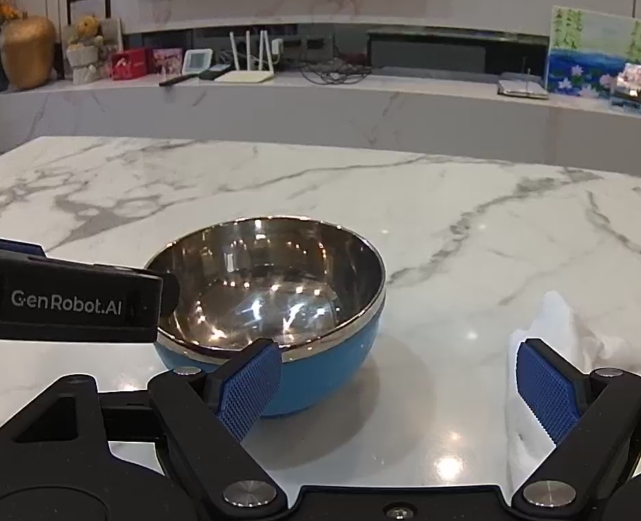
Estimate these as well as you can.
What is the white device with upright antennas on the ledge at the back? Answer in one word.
Router
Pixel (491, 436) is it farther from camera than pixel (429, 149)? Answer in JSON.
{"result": false}
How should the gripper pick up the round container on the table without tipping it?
Grip its rim and keep it level.
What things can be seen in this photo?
A blue and silver bowl and a crumpled white tissue on a marble table, with a router, a vase, a painting and other small items on a ledge behind, and a black gripper in front.
